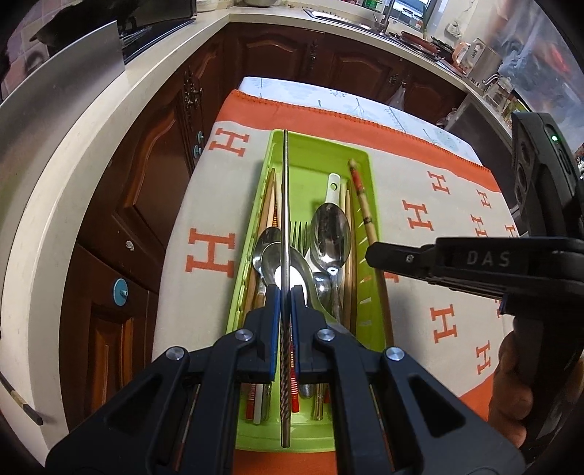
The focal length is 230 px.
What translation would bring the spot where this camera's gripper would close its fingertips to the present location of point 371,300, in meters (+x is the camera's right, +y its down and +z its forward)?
(0.073, 0.025, 0.046)

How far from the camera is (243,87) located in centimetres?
36.8

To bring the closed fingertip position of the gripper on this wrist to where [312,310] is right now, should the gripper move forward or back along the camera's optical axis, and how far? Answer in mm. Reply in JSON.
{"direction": "back", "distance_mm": 34}

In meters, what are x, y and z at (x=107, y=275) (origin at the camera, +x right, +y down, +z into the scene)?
(-0.212, 0.054, 0.200)

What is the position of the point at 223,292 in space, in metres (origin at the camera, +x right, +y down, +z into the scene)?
(-0.055, 0.056, 0.188)

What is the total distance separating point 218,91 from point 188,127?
33.7cm

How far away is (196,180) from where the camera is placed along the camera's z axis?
232 mm

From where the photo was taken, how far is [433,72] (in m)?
0.632

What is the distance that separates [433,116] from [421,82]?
22.4cm

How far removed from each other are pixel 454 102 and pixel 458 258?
3.920ft

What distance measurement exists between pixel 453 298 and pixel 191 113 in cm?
60.9

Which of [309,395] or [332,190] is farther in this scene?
[332,190]

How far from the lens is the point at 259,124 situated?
0.300m

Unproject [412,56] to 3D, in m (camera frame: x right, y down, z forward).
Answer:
(0.513, -0.703, 0.592)

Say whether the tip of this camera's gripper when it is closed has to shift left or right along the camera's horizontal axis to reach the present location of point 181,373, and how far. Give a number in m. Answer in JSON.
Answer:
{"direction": "left", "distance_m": 0.034}

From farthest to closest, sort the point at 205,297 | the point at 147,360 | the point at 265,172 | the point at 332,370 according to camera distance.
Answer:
the point at 147,360
the point at 265,172
the point at 205,297
the point at 332,370

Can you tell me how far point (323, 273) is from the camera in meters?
0.202

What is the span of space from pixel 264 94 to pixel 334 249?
12.70 inches

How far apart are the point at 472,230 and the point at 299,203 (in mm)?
313

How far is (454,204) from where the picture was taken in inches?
12.13

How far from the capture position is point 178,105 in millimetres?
369

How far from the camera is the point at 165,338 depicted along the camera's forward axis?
0.156 metres

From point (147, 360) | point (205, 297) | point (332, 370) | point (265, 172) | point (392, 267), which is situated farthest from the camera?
point (147, 360)

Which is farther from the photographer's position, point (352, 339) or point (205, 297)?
point (205, 297)

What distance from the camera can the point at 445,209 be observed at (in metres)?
0.295

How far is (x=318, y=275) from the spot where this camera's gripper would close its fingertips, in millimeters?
77

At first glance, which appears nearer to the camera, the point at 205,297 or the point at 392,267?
the point at 392,267
